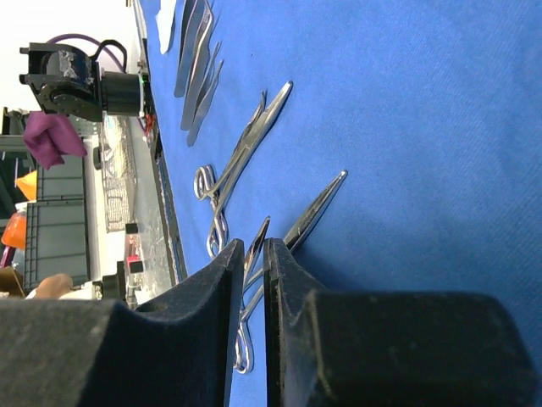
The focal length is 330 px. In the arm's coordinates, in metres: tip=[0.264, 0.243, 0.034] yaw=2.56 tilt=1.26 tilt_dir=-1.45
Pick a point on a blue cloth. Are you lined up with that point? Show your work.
Blue cloth: at (417, 97)
Spot straight below the gripper: (278, 242)
Gap right in the picture ≈ 0.075 m
Gap up in the picture ≈ 0.049 m
Picture right, in the arm's axes = (cos(yaw), sin(yaw)) = (cos(2.56), sin(2.56)) = (-0.836, 0.549)
Picture up, in the arm's axes = (-sin(yaw), cos(yaw)) = (-0.549, -0.836)
Move = gap right × picture right + gap up × picture up = 0.075 × (-0.836, 0.549) + 0.049 × (-0.549, -0.836) = (-0.090, 0.000) m
New position = tip + move = (0.264, 0.243) + (-0.090, 0.000) = (0.174, 0.243) m
Length of the move = √((-0.090)² + 0.000²) = 0.090 m
Lined up (within 0.02 m)? 0.090 ≥ 0.02, so no
